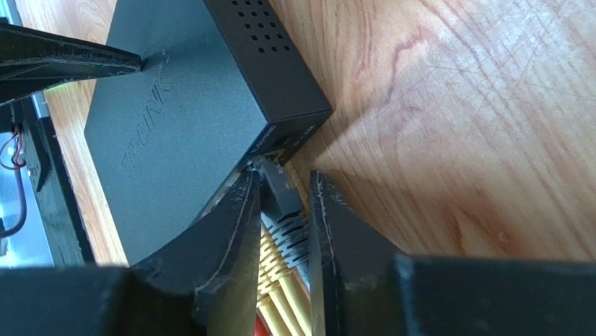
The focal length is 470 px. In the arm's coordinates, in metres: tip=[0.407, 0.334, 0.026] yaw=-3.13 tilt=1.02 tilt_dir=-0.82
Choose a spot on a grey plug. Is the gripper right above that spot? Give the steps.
Grey plug: pixel (282, 199)
Spot straight below the gripper: (282, 181)
Error right in the image ≈ 0.004 m
Error up in the image ≈ -0.004 m
Image right, in the arm's axes = (cos(yaw), sin(yaw)) = (cos(-3.13), sin(-3.13)) = (-1.000, -0.012)
Image up, in the arm's axes = (-sin(yaw), cos(yaw)) = (0.012, -1.000)
Move = error right · image right + error up · image up = 0.004 · (-1.000, -0.012) + (-0.004) · (0.012, -1.000) = (-0.004, 0.004) m
Target = tip + move = (0.407, 0.334) + (-0.004, 0.004) = (0.403, 0.338) m
Length of the move = √((-0.004)² + 0.004²) = 0.006 m
Lined up (within 0.02 m)? 0.006 < 0.02, so yes
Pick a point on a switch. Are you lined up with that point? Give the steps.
Switch: pixel (186, 108)
Spot straight below the gripper: (282, 181)
Error right in the image ≈ -0.037 m
Error up in the image ≈ 0.021 m
Image right, in the arm's axes = (cos(yaw), sin(yaw)) = (cos(-3.13), sin(-3.13)) = (-1.000, -0.012)
Image up, in the arm's axes = (-sin(yaw), cos(yaw)) = (0.012, -1.000)
Move = error right · image right + error up · image up = -0.037 · (-1.000, -0.012) + 0.021 · (0.012, -1.000) = (0.037, -0.021) m
Target = tip + move = (0.407, 0.334) + (0.037, -0.021) = (0.444, 0.313) m
Length of the move = √(0.037² + (-0.021)²) = 0.043 m
Lined up (within 0.02 m)? 0.043 ≥ 0.02, so no
